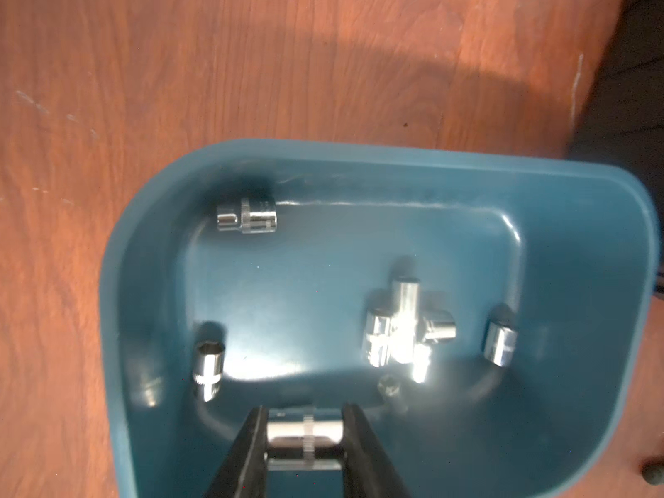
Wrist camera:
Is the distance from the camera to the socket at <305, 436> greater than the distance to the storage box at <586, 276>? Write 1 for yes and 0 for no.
0
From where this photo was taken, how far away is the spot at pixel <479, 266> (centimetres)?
That's 20.0 cm.
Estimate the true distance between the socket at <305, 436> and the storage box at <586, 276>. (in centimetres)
Around 18.8 cm, point to point.
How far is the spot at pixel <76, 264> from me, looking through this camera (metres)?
Roughly 0.129 m from the viewpoint.
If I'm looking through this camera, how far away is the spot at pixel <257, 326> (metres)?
Estimated at 0.159 m.
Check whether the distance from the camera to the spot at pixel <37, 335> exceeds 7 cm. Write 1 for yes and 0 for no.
1
